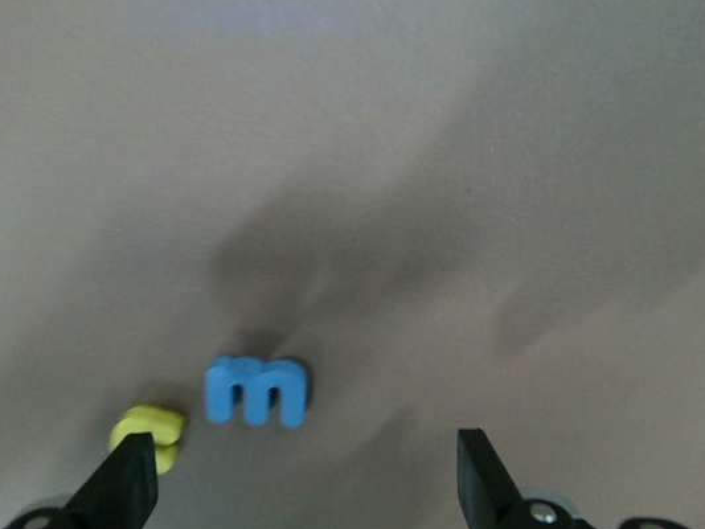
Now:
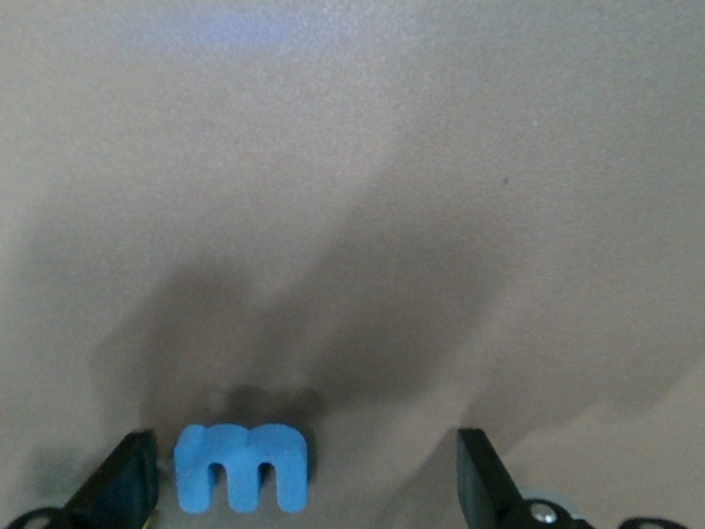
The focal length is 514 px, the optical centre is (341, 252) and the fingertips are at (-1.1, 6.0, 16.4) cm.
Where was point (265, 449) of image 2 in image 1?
[275, 376]
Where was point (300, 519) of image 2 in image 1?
[299, 435]
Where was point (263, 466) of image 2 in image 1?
[272, 390]
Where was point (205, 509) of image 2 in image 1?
[226, 420]
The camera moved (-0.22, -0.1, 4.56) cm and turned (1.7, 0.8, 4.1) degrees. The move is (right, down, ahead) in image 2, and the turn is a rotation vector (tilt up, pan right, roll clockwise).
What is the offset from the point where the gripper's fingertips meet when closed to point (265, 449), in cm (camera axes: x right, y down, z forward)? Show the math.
In image 1: (275, 376)
Lens distortion: small
Corrected for the turn = (275, 376) rotated by (-1.7, -0.8, -4.1) degrees = (277, 397)
Shift in y = 397 - 449 = -52 px
Pixels from centre = 397 - 252 = 145 px
Depth = (focal length * move down - pixels from centre * move ahead) / shift = (514 * (-0.1) - 145 * 4.56) / (-52) = (-51.4 - 661.2) / (-52) = -712.6 / (-52) = 13.7 cm
Right of the camera = (x - centre x) * depth / focal length = (265 - 341) * 13.7 / 514 = -2.0 cm
Down from the camera = (y - centre y) * depth / focal length = (449 - 252) * 13.7 / 514 = 5.3 cm
From the fingertips = (right, down, depth) - fingertips = (-2.0, 5.3, 13.7) - (-1.1, 6.0, 16.4) = (-0.9, -0.7, -2.7) cm
Between the fingers? maybe
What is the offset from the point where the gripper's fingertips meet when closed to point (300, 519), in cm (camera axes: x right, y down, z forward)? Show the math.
In image 1: (299, 435)
Lens distortion: small
Corrected for the turn = (299, 435) rotated by (-1.7, -0.8, -4.1) degrees = (305, 455)
Shift in y = 455 - 519 = -64 px
Pixels from centre = 455 - 252 = 203 px
Depth = (focal length * move down - pixels from centre * move ahead) / shift = (514 * (-0.1) - 203 * 4.56) / (-64) = (-51.4 - 925.68) / (-64) = -977.08 / (-64) = 15.3 cm
Right of the camera = (x - centre x) * depth / focal length = (300 - 341) * 15.3 / 514 = -1.2 cm
Down from the camera = (y - centre y) * depth / focal length = (519 - 252) * 15.3 / 514 = 7.9 cm
From the fingertips = (right, down, depth) - fingertips = (-1.2, 7.9, 15.3) - (-1.1, 6.0, 16.4) = (-0.1, 1.9, -1.1) cm
Between the fingers? no
